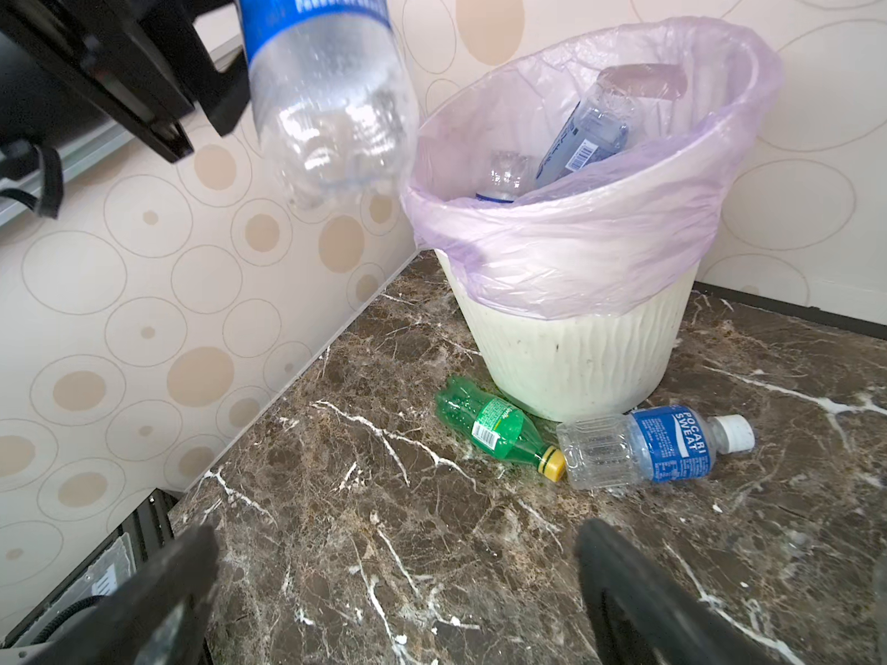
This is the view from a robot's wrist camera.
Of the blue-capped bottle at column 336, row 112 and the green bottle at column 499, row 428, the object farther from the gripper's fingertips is the green bottle.
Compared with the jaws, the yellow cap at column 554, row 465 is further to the right in the image.
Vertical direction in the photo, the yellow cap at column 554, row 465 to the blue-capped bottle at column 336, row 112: up.
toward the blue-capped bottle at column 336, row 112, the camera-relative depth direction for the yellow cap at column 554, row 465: closer
